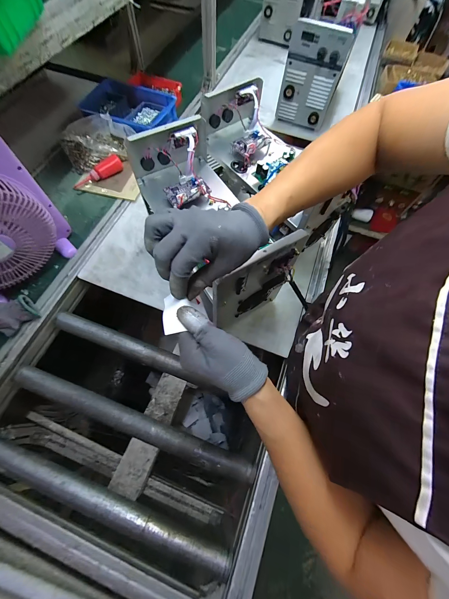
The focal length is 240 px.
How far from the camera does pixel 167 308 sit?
0.891 ft

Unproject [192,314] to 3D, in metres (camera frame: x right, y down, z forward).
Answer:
(-0.034, 0.016, 0.254)

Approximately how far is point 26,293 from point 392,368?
0.787m

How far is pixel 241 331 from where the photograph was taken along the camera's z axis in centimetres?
60.3

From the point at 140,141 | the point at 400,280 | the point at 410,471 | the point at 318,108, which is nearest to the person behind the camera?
the point at 410,471

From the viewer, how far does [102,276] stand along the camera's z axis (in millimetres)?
652

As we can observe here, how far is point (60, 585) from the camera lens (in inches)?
14.98

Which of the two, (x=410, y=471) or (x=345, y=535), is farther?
(x=345, y=535)

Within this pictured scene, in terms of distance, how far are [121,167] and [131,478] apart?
92.6 centimetres

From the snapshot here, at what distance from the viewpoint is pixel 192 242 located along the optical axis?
0.761ft

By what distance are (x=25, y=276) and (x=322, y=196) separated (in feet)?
2.262

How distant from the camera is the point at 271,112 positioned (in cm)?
101.1

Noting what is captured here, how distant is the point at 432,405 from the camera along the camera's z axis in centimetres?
14.7

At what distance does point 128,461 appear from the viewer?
0.661 metres

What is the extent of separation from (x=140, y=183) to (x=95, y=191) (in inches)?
12.49

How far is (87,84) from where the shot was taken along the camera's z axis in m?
1.088

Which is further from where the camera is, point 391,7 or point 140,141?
point 391,7

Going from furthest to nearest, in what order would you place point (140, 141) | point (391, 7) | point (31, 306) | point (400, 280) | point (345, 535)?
point (391, 7), point (31, 306), point (140, 141), point (345, 535), point (400, 280)

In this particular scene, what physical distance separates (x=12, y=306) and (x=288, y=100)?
109.3 cm

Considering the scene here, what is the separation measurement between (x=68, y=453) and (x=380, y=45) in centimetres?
248.4

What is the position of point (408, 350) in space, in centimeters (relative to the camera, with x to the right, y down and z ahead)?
(12.6, 3.5, 16.5)

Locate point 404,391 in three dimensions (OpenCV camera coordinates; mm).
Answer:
(121, 62, 161)

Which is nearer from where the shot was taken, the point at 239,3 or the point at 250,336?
the point at 250,336
